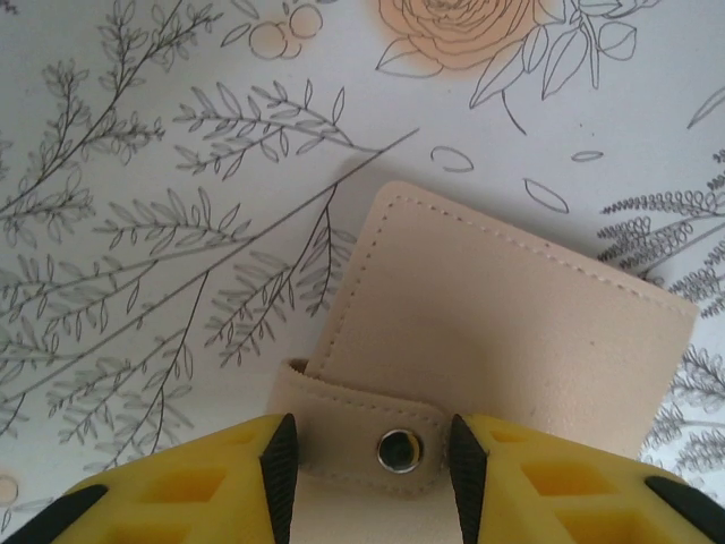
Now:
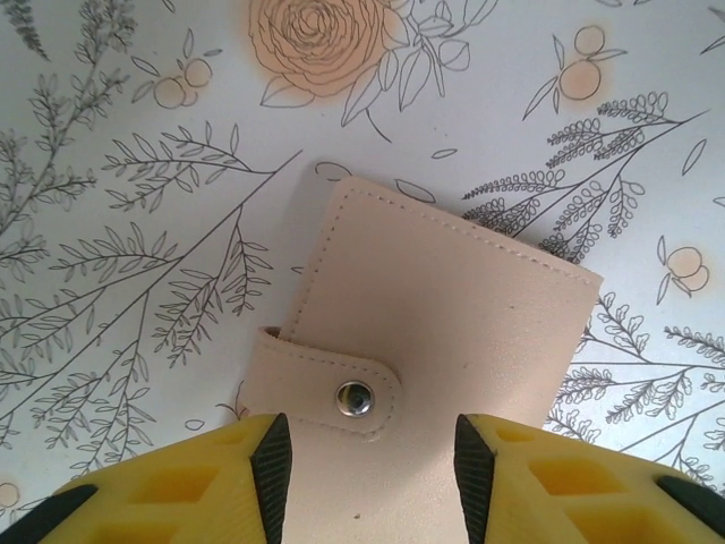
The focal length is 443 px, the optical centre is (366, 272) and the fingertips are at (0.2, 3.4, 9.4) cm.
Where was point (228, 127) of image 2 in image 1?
[333, 90]
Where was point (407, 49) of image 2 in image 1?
[561, 26]
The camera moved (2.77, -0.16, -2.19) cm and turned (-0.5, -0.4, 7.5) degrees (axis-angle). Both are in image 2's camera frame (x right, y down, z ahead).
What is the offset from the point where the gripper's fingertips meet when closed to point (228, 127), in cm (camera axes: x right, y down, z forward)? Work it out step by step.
In image 1: (333, 90)
Lens distortion: small
Without the rotation = (333, 90) rotated by (0.5, 0.4, -7.5) degrees = (312, 91)
Parallax in x = 312 - 228 = 84 px
Pixels from centre = 312 - 366 = -54 px
Depth = (focal length · move right - pixels from centre · move ahead) / parallax = (443 · 2.77 - (-54) · (-2.19)) / 84 = (1227.11 - 118.26) / 84 = 1108.85 / 84 = 13.2 cm
Right of the camera = (x - centre x) · depth / focal length = (228 - 366) · 13.2 / 443 = -4.1 cm
Down from the camera = (y - centre y) · depth / focal length = (127 - 272) · 13.2 / 443 = -4.3 cm
Offset = (right, down, depth) - fingertips = (-4.1, -4.3, 13.2) - (0.2, 3.4, 9.4) = (-4.3, -7.7, 3.8) cm
Between the fingers? no
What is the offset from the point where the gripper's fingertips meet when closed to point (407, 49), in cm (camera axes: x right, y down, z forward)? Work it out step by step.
In image 1: (561, 26)
Lens distortion: small
Without the rotation = (561, 26) rotated by (0.5, 0.4, -7.5) degrees = (531, -4)
Parallax in x = 531 - 407 = 124 px
Pixels from centre = 531 - 366 = 165 px
Depth = (focal length · move right - pixels from centre · move ahead) / parallax = (443 · 2.77 - 165 · (-2.19)) / 124 = (1227.11 - (-361.35)) / 124 = 1588.46 / 124 = 12.8 cm
Right of the camera = (x - centre x) · depth / focal length = (407 - 366) · 12.8 / 443 = 1.2 cm
Down from the camera = (y - centre y) · depth / focal length = (49 - 272) · 12.8 / 443 = -6.4 cm
Offset = (right, down, depth) - fingertips = (1.2, -6.4, 12.8) - (0.2, 3.4, 9.4) = (1.0, -9.8, 3.4) cm
Between the fingers? no
